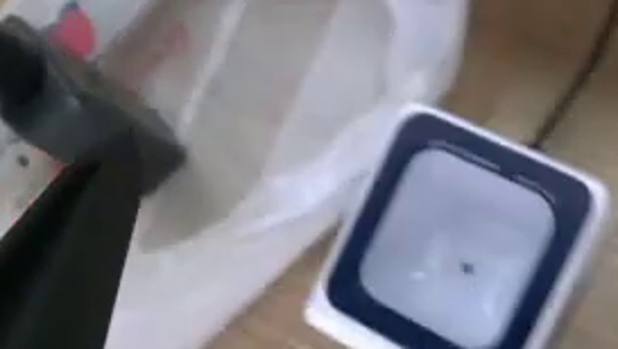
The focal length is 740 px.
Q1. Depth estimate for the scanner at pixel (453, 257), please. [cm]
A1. Maybe 29 centimeters.

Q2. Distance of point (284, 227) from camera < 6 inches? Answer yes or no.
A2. no

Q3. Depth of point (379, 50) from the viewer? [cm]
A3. Approximately 38 centimeters.

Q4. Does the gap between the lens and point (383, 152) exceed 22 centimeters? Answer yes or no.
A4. yes

